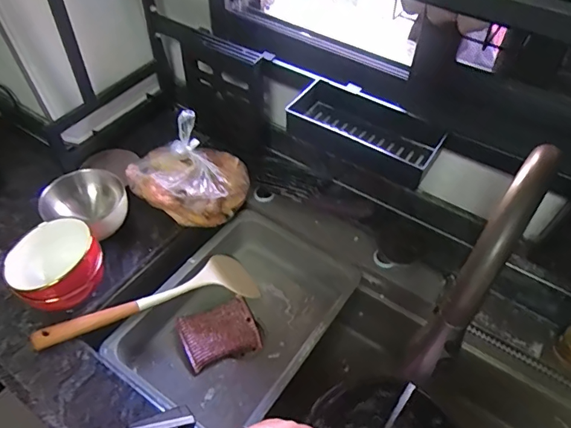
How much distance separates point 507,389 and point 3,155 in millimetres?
1021

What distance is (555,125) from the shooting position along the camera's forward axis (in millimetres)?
599

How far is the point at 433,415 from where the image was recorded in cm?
64.4

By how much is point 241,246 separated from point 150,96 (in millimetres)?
391

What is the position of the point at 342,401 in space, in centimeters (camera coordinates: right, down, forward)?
(8.2, 27.0, 66.7)

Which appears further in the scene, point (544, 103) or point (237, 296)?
point (237, 296)

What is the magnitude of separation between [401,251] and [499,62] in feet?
1.073

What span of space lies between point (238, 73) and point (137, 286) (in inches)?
15.42

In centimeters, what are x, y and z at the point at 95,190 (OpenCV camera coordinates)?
(-32.4, -4.1, 78.9)

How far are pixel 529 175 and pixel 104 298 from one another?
0.593 metres

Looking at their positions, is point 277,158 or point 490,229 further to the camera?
point 277,158

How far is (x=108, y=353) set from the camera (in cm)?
67.0

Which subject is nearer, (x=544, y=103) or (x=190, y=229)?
(x=544, y=103)

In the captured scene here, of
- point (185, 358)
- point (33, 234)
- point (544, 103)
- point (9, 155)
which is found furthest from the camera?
point (9, 155)

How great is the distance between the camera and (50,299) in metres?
0.610

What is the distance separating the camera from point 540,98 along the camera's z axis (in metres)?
0.597

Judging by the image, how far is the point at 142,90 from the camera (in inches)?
37.49

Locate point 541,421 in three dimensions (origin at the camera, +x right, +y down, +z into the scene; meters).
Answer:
(0.404, 0.327, 0.732)

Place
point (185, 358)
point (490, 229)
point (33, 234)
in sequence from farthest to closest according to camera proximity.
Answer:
1. point (185, 358)
2. point (33, 234)
3. point (490, 229)

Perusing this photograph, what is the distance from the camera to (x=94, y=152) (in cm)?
91.8

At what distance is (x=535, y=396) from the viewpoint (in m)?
0.728

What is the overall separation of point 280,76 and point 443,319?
1.754 ft

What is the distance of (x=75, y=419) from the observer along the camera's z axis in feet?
1.887
